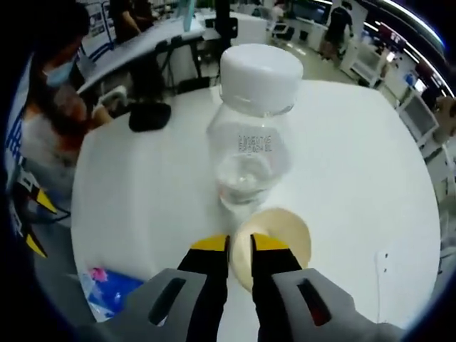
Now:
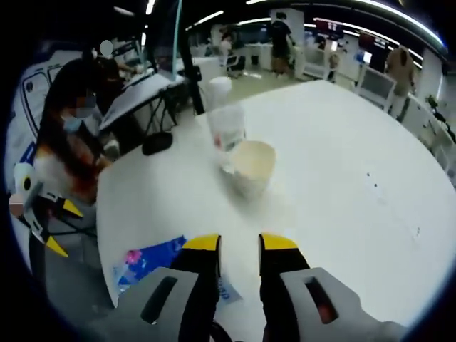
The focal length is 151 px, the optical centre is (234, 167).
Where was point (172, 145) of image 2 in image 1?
[166, 125]
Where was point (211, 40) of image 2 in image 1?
[263, 2]
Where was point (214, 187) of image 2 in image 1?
[205, 223]
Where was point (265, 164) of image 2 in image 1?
hidden
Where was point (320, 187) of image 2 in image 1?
[336, 263]
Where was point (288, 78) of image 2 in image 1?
[332, 66]
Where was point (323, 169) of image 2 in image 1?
[351, 239]
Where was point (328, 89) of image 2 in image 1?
[384, 107]
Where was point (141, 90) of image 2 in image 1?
[146, 39]
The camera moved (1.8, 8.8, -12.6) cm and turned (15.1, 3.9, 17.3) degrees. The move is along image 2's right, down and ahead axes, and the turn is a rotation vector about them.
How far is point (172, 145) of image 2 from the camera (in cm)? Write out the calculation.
Match in image 1: (166, 125)
Lens distortion: too large to triangulate
Depth by eye: about 37.8 cm
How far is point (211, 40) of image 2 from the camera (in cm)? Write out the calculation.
Match in image 1: (263, 2)
Lens distortion: too large to triangulate
Depth by eye: about 289.0 cm
